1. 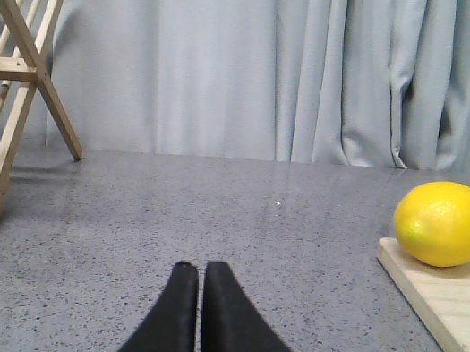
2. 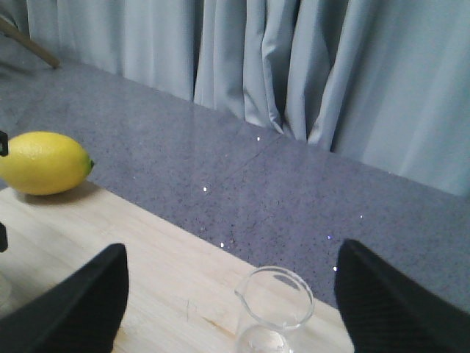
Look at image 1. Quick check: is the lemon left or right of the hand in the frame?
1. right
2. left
1.

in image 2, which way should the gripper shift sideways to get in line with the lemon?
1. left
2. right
1.

